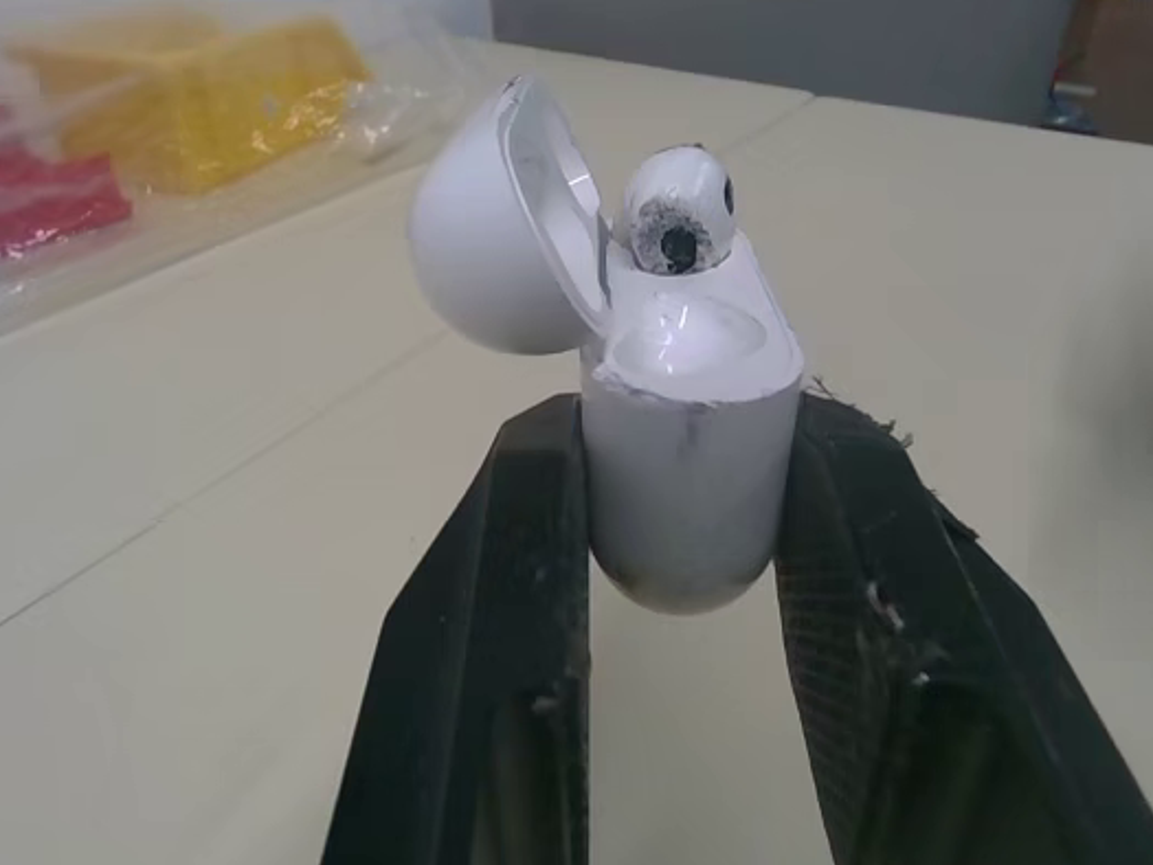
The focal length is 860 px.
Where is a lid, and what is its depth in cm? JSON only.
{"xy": [506, 214], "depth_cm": 7.1}
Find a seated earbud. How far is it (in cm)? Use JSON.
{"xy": [681, 229], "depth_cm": 8.1}
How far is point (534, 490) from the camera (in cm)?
7.2
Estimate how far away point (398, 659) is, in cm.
6.2
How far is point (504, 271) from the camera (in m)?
0.071
